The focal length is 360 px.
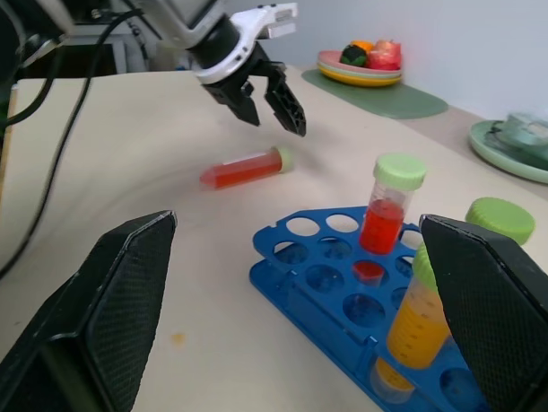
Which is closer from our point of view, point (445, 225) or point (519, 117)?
point (445, 225)

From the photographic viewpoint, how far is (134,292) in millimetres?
70

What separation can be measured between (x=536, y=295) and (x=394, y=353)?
16.7cm

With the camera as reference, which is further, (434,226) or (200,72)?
(200,72)

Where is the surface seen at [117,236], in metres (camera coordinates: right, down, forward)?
(-0.032, 0.006, 0.072)

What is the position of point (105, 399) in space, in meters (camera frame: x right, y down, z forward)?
(-0.029, 0.034, 0.060)

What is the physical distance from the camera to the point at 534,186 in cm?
49.0

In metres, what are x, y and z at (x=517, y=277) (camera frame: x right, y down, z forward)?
(0.044, 0.013, 0.065)

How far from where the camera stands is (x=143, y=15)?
0.280m

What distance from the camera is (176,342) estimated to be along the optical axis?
0.834 feet

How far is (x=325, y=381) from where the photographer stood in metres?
0.241

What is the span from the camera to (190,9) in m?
0.280

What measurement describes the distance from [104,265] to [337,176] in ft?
1.344

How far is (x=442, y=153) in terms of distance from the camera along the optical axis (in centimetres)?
54.6

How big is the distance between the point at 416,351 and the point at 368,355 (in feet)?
0.116

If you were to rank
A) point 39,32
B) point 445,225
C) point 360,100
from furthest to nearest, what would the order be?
1. point 360,100
2. point 39,32
3. point 445,225

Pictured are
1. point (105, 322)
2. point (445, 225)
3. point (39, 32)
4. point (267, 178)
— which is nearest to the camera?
point (105, 322)

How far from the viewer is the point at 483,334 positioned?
0.073 metres

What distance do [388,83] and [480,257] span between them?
0.794m

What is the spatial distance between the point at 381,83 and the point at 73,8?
2.183 feet

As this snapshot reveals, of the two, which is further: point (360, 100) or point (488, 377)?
point (360, 100)

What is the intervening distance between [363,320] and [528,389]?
184 mm

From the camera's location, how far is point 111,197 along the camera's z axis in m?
0.379
